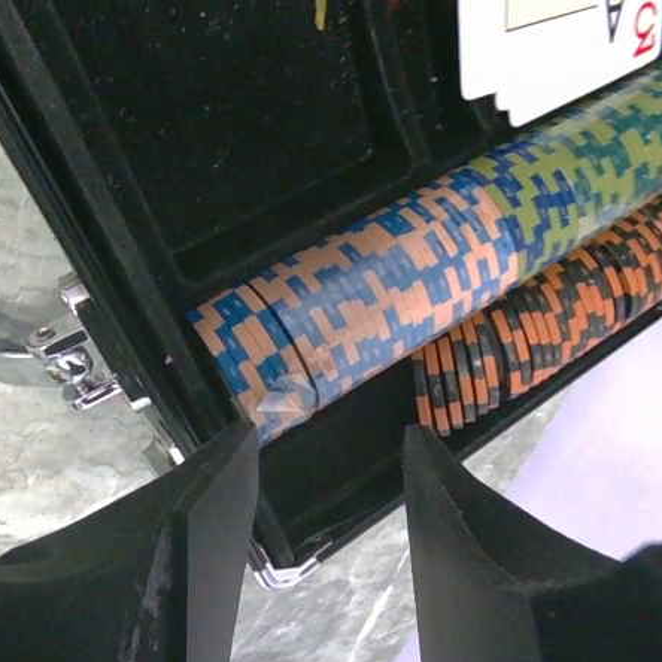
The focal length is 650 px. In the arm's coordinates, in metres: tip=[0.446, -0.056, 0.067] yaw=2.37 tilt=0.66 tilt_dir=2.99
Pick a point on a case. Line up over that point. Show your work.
Case: at (215, 130)
Where the gripper would land: (303, 412)
Gap right in the image ≈ -0.001 m
Gap up in the image ≈ 0.061 m
Image right, in the arm's axes = (cos(yaw), sin(yaw)) = (cos(2.37), sin(2.37)) = (-0.717, 0.697)
Image up, in the arm's axes = (-sin(yaw), cos(yaw)) = (-0.697, -0.717)
Move = gap right × image right + gap up × image up = -0.001 × (-0.717, 0.697) + 0.061 × (-0.697, -0.717) = (-0.042, -0.044) m
New position = tip + move = (0.446, -0.056) + (-0.042, -0.044) = (0.404, -0.100) m
Length of the move = √((-0.042)² + (-0.044)²) = 0.061 m
Already lined up (within 0.02 m)? 0.061 ≥ 0.02, so no
